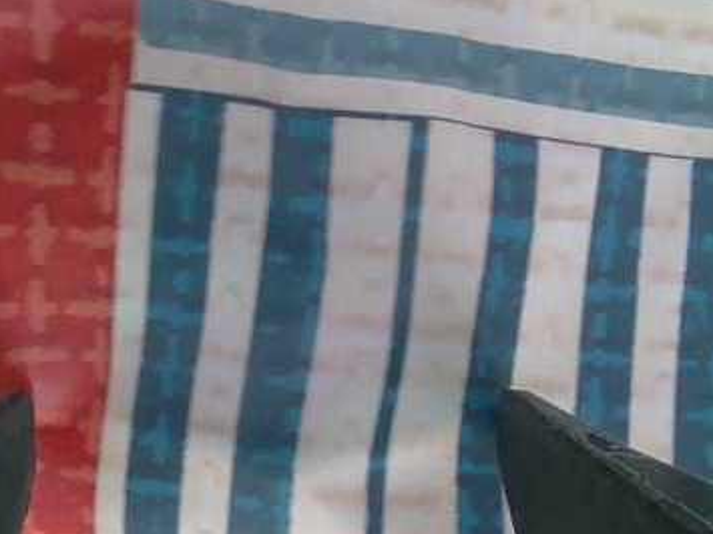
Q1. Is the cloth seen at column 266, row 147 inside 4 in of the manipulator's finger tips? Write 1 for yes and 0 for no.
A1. 1

